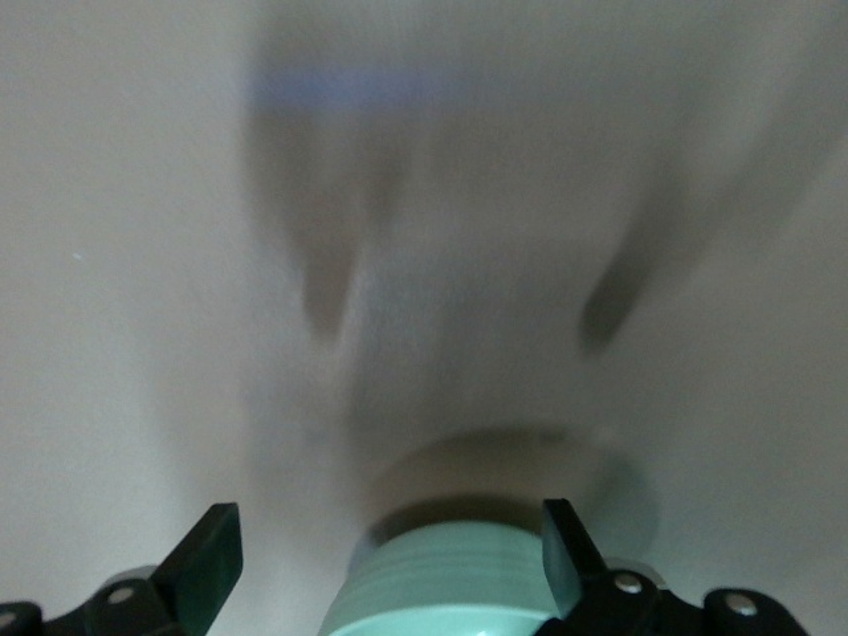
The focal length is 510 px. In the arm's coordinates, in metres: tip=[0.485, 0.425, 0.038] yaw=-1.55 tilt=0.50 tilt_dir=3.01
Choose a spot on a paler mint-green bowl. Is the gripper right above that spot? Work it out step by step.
Paler mint-green bowl: pixel (457, 577)
Spot straight below the gripper: (405, 416)
Error right in the picture ≈ 0.021 m
Error up in the picture ≈ -0.032 m
Picture right, in the arm's axes = (cos(yaw), sin(yaw)) = (cos(-1.55), sin(-1.55)) = (0.021, -1.000)
Picture up, in the arm's axes = (-sin(yaw), cos(yaw)) = (1.000, 0.021)
Move = error right × picture right + error up × picture up = 0.021 × (0.021, -1.000) + (-0.032) × (1.000, 0.021) = (-0.032, -0.022) m
New position = tip + move = (0.485, 0.425) + (-0.032, -0.022) = (0.453, 0.403) m
Distance to move = √((-0.032)² + (-0.022)²) = 0.039 m
Lined up (within 0.02 m)? 0.039 ≥ 0.02, so no
